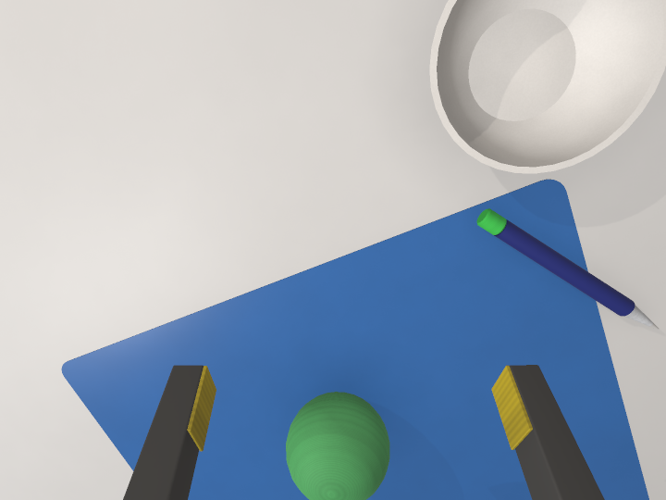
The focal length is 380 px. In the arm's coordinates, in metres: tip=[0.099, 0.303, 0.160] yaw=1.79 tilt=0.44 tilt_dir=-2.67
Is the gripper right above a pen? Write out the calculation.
Pen: pixel (561, 266)
Going straight down, the gripper lands at: (365, 259)
Offset right in the picture: about 0.107 m
Offset up in the picture: about 0.005 m
Picture right, in the arm's axes = (cos(yaw), sin(yaw)) = (cos(1.79), sin(1.79)) = (-0.217, 0.976)
Picture up, in the arm's axes = (-sin(yaw), cos(yaw)) = (-0.976, -0.217)
Move = offset right * picture right + offset up * picture up = 0.107 * (-0.217, 0.976) + 0.005 * (-0.976, -0.217) = (-0.028, 0.103) m
New position = tip + move = (0.099, 0.303) + (-0.028, 0.103) = (0.071, 0.406) m
Length of the move = sqrt((-0.028)^2 + 0.103^2) = 0.107 m
Lined up (within 0.02 m)? 0.107 >= 0.02, so no
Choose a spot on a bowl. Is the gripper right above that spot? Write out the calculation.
Bowl: pixel (544, 77)
Going straight down, the gripper lands at: (365, 259)
Offset right in the picture: about 0.084 m
Offset up in the picture: about 0.099 m
Picture right, in the arm's axes = (cos(yaw), sin(yaw)) = (cos(1.79), sin(1.79)) = (-0.217, 0.976)
Picture up, in the arm's axes = (-sin(yaw), cos(yaw)) = (-0.976, -0.217)
Move = offset right * picture right + offset up * picture up = 0.084 * (-0.217, 0.976) + 0.099 * (-0.976, -0.217) = (-0.115, 0.061) m
New position = tip + move = (0.099, 0.303) + (-0.115, 0.061) = (-0.016, 0.364) m
Length of the move = sqrt((-0.115)^2 + 0.061^2) = 0.130 m
Lined up (within 0.02 m)? 0.130 >= 0.02, so no
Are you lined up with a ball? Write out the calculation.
Ball: pixel (338, 448)
Going straight down, the gripper lands at: (365, 259)
Offset right in the picture: about -0.010 m
Offset up in the picture: about -0.091 m
Picture right, in the arm's axes = (cos(yaw), sin(yaw)) = (cos(1.79), sin(1.79)) = (-0.217, 0.976)
Picture up, in the arm's axes = (-sin(yaw), cos(yaw)) = (-0.976, -0.217)
Move = offset right * picture right + offset up * picture up = -0.010 * (-0.217, 0.976) + (-0.091) * (-0.976, -0.217) = (0.091, 0.010) m
New position = tip + move = (0.099, 0.303) + (0.091, 0.010) = (0.190, 0.313) m
Length of the move = sqrt(0.091^2 + 0.010^2) = 0.092 m
Lined up (within 0.02 m)? 0.092 >= 0.02, so no
